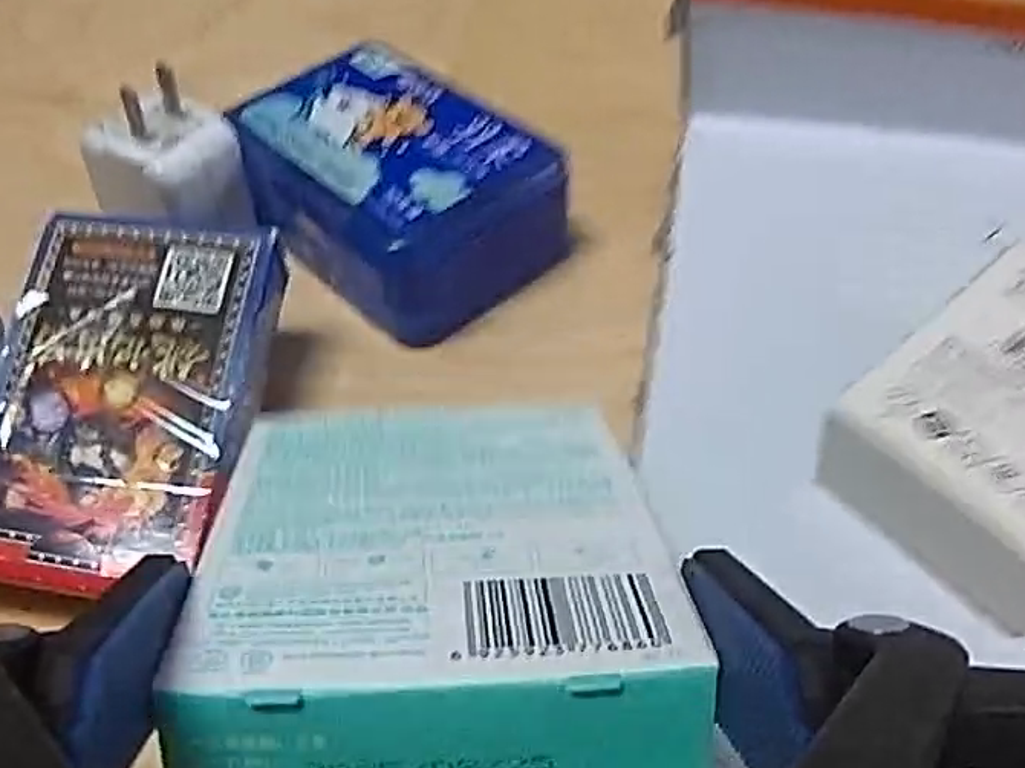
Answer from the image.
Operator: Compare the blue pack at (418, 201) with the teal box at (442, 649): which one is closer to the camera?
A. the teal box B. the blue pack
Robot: A. the teal box
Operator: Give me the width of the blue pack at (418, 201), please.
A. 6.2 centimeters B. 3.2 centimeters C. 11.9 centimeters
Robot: A. 6.2 centimeters
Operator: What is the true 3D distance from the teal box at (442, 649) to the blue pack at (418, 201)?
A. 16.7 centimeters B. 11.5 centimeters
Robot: A. 16.7 centimeters
